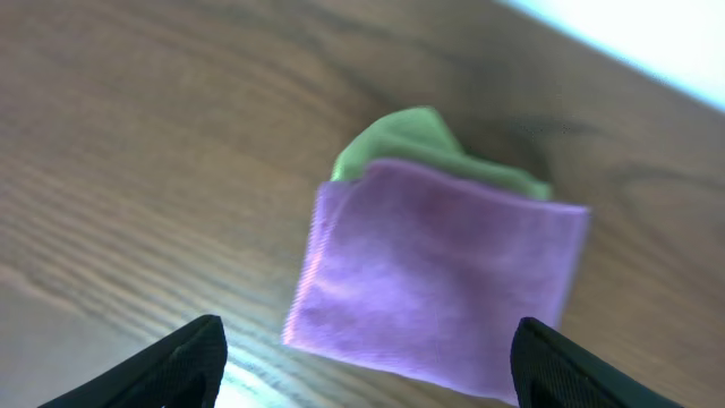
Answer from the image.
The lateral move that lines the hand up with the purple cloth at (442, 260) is 4.4 centimeters to the right.
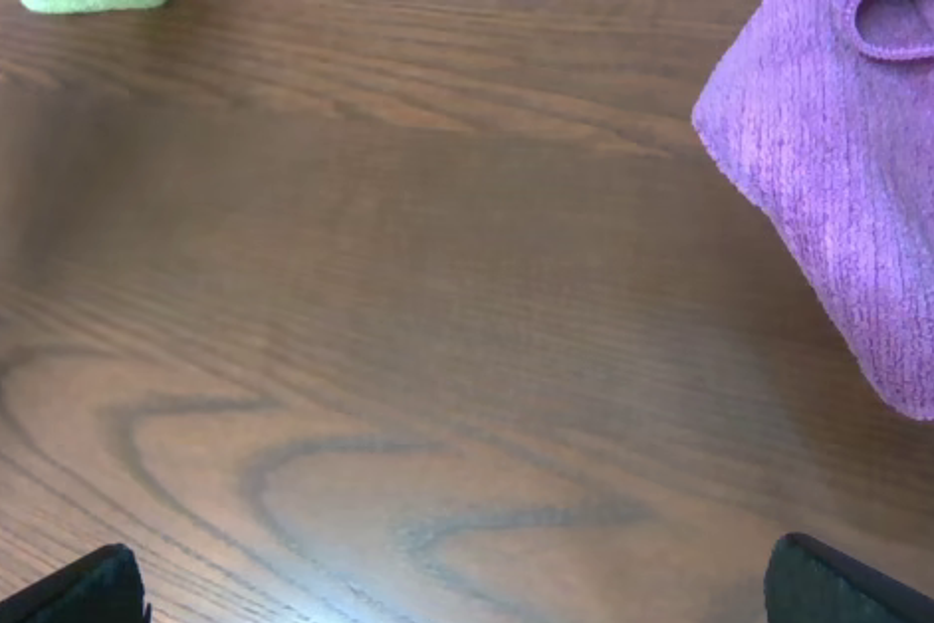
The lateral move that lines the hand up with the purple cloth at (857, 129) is 16.2 centimeters to the right.
